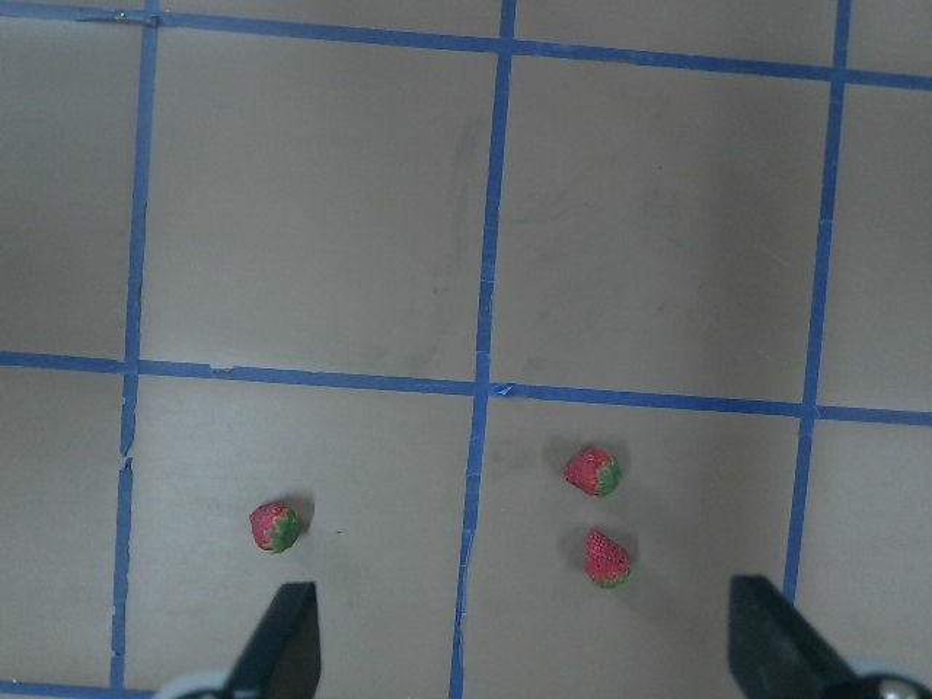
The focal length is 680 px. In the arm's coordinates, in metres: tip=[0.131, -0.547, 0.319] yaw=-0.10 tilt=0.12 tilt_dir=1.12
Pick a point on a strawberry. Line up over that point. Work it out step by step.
Strawberry: pixel (593, 472)
Where the gripper would land: (473, 435)
Offset right in the picture ~ 0.080 m
Offset up in the picture ~ -0.025 m
Picture right, in the arm's axes = (cos(yaw), sin(yaw)) = (cos(-0.10), sin(-0.10)) = (0.995, -0.100)
Picture up, in the arm's axes = (-sin(yaw), cos(yaw)) = (0.100, 0.995)
Move = offset right * picture right + offset up * picture up = 0.080 * (0.995, -0.100) + (-0.025) * (0.100, 0.995) = (0.077, -0.033) m
Goal = tip + move = (0.131, -0.547) + (0.077, -0.033) = (0.208, -0.580) m
Length of the move = sqrt(0.077**2 + (-0.033)**2) = 0.084 m
Lined up to begin with (within 0.02 m)? 0.084 >= 0.02, so no
